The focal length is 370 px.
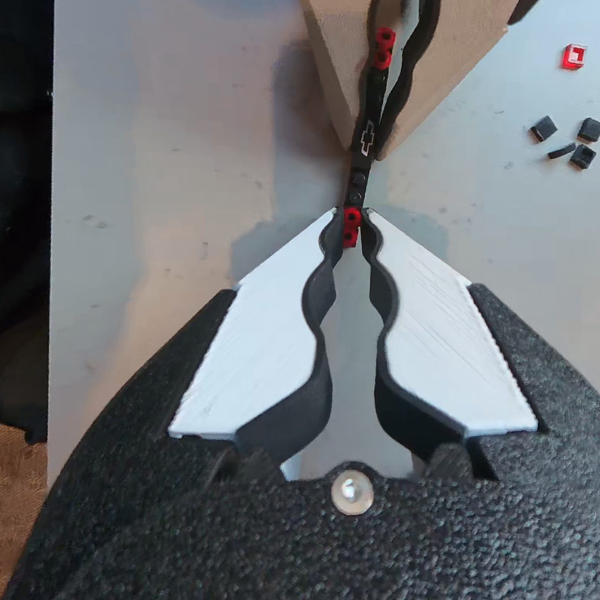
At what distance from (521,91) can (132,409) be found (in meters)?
0.174

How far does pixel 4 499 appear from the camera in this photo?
1055 mm

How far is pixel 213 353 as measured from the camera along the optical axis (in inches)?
3.26

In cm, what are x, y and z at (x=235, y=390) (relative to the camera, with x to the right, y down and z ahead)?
(-1.1, 1.6, 7.5)

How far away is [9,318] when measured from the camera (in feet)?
0.781

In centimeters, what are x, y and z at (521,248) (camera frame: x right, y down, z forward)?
(10.0, -2.3, 15.2)

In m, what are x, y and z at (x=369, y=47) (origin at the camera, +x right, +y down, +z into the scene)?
(0.021, -0.077, 0.102)

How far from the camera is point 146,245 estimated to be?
16.8 cm

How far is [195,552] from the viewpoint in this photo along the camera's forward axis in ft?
0.172

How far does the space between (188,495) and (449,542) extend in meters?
0.035

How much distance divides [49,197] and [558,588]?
222 millimetres

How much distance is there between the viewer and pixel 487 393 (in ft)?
0.222

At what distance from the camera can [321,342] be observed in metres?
0.082

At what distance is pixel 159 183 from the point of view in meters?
0.161

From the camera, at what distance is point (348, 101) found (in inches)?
4.64

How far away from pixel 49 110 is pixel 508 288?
21.9 centimetres
